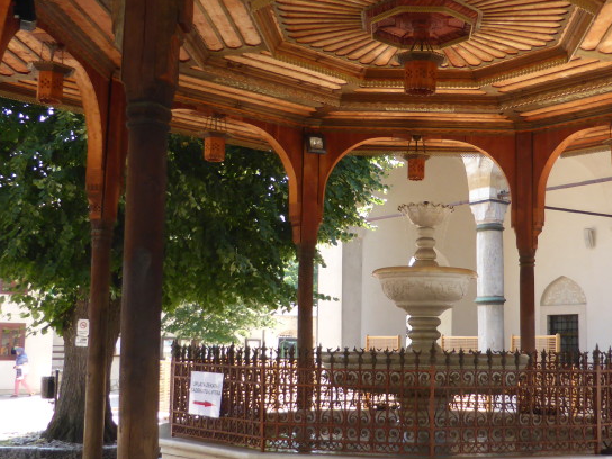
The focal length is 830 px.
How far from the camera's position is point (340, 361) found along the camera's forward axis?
506 centimetres

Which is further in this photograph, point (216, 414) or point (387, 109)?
point (387, 109)

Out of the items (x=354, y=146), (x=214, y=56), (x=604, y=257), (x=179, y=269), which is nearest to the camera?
(x=214, y=56)

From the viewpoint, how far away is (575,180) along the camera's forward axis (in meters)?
20.9

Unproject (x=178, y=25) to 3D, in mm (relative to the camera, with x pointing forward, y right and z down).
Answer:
(3756, -549, -890)

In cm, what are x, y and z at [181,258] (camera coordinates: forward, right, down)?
(1069, -154, 37)

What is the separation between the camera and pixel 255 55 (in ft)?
24.0

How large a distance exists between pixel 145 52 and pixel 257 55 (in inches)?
146

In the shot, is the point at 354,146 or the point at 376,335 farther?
the point at 376,335

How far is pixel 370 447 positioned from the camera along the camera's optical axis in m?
4.54

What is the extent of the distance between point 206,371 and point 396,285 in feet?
5.79

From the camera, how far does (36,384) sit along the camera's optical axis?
26.3 meters

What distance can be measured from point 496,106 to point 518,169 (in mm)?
861

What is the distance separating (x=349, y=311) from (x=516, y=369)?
57.2 ft

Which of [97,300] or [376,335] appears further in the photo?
[376,335]

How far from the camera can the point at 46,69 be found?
22.2ft

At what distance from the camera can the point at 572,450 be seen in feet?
14.9

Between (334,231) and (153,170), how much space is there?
8225 mm

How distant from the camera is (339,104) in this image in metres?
8.41

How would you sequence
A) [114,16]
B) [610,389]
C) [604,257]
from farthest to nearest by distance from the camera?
1. [604,257]
2. [610,389]
3. [114,16]

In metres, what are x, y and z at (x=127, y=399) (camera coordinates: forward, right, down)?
(3.60, -0.75, 0.72)

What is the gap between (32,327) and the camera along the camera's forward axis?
1217 centimetres

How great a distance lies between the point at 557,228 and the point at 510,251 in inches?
66.3
